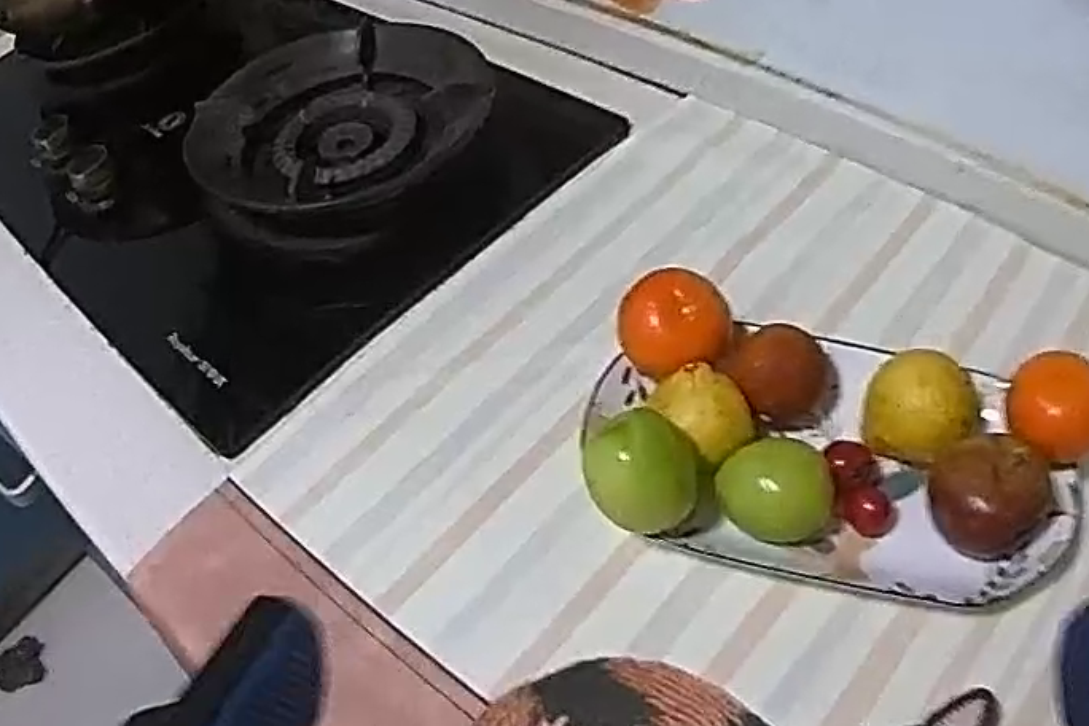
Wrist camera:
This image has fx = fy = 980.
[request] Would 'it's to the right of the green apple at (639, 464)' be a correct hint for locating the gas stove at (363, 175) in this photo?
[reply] no
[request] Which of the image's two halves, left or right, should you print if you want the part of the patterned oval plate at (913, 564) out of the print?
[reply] left
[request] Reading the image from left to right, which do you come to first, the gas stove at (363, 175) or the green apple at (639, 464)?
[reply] the gas stove
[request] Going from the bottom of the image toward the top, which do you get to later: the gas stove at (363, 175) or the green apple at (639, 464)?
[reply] the gas stove
